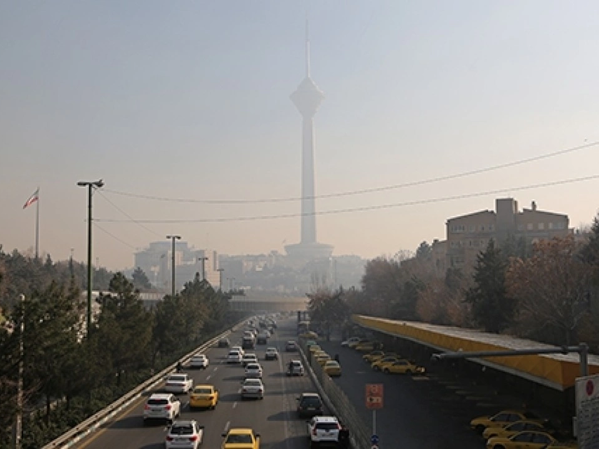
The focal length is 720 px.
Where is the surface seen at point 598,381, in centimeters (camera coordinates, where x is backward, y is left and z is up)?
(-1833, -757, -398)

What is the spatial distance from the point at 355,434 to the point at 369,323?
51.8 metres

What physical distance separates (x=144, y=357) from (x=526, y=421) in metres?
27.0

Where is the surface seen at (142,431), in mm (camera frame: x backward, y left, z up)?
(-29190, 6332, -8366)

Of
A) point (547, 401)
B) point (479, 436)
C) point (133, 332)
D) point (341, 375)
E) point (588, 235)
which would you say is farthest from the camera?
point (588, 235)

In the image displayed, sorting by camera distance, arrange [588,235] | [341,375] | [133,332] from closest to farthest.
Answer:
[133,332] < [341,375] < [588,235]

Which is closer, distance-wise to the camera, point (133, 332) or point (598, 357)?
point (598, 357)

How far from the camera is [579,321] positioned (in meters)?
45.4

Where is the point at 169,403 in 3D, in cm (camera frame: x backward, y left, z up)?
(-3092, 554, -767)

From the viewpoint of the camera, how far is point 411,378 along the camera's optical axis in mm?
56122

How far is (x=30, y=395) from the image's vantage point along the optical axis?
2685 centimetres

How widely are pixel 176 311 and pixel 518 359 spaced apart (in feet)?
125

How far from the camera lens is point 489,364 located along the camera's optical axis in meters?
31.6

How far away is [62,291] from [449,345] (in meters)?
19.5

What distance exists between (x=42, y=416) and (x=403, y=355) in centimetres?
4931

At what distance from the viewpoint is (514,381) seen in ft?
141

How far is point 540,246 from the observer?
173ft

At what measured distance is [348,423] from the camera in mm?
28546

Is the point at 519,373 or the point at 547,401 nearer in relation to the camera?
the point at 519,373

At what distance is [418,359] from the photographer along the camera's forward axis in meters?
68.7

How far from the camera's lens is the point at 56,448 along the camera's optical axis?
2363 centimetres

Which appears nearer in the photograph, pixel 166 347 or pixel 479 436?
pixel 479 436

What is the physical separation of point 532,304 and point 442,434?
71.9 ft
